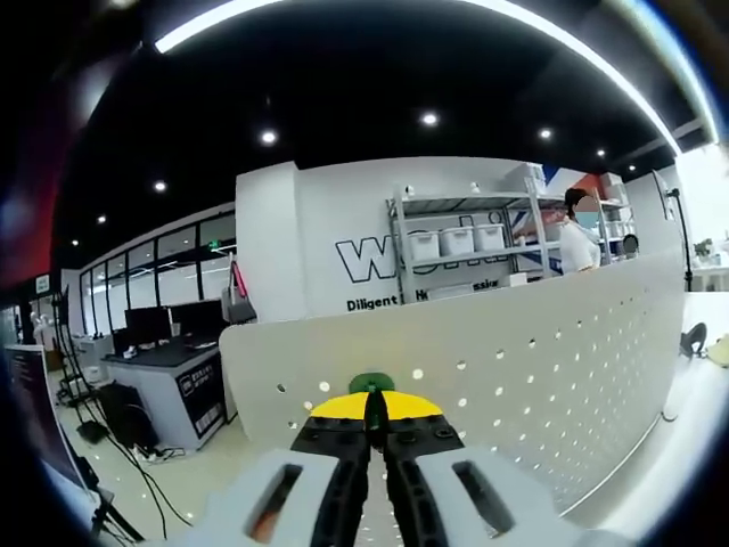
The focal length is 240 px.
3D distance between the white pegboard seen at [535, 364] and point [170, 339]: 2.98m.
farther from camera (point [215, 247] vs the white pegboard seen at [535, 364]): Point [215, 247].
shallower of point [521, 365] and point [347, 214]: Point [521, 365].
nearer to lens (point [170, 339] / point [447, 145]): Point [170, 339].
